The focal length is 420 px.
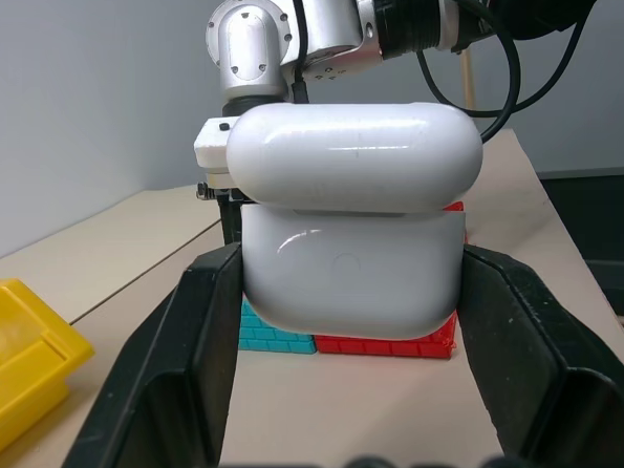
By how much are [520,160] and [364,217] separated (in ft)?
1.560

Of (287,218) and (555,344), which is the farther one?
(287,218)

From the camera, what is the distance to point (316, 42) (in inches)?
11.23

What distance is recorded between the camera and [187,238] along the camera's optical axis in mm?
503

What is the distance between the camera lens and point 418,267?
0.286ft

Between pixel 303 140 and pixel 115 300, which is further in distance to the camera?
pixel 115 300

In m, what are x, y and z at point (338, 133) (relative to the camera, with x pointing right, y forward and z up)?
(0.005, 0.079, 0.019)

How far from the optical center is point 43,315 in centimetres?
22.2

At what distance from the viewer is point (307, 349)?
0.734 feet

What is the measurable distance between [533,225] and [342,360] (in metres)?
0.198

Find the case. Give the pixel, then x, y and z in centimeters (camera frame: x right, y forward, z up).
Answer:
[353, 235], at (0.9, 8.9, 0.0)

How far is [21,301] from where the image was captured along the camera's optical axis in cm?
22.0

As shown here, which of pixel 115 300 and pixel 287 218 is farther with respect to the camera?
pixel 115 300

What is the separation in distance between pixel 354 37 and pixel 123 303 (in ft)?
0.955

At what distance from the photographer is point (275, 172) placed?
0.081 m

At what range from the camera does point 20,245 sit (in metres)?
0.667

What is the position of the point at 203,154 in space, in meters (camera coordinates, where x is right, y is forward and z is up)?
(-0.070, 0.268, 0.051)

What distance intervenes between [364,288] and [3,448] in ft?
0.733
